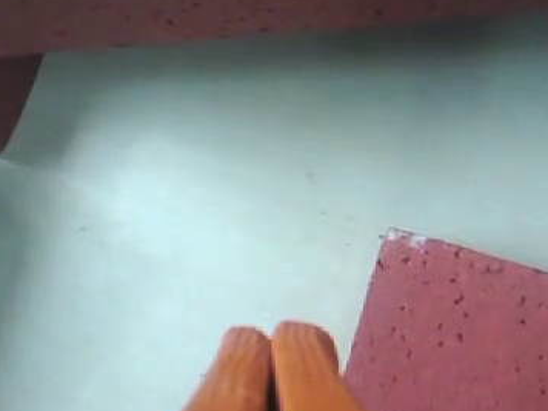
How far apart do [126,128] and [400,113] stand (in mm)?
99

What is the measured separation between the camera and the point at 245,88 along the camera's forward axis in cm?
26.4

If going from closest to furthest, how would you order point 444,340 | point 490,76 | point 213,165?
point 444,340
point 490,76
point 213,165

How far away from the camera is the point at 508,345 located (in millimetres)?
186

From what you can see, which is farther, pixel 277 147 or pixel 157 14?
pixel 277 147

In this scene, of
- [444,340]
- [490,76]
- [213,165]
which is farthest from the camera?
[213,165]

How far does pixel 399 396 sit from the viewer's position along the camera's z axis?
192 mm

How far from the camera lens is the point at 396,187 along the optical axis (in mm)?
247

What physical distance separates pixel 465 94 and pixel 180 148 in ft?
0.33

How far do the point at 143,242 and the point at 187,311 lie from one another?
2.9 cm

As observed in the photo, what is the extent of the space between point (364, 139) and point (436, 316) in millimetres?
79

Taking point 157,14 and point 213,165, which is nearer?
point 157,14

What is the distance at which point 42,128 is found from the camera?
284mm

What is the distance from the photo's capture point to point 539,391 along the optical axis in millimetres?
183

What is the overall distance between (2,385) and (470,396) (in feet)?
0.56

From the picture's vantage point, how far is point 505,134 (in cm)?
24.0

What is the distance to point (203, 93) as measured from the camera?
0.880 feet

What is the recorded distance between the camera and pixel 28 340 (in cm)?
27.6

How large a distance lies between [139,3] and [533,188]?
132 mm

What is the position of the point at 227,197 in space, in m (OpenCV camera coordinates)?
(-0.016, -0.003, 0.262)

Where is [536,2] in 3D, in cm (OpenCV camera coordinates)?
(6.3, -4.9, 18.3)

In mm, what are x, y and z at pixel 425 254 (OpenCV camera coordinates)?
(39, 13, 194)
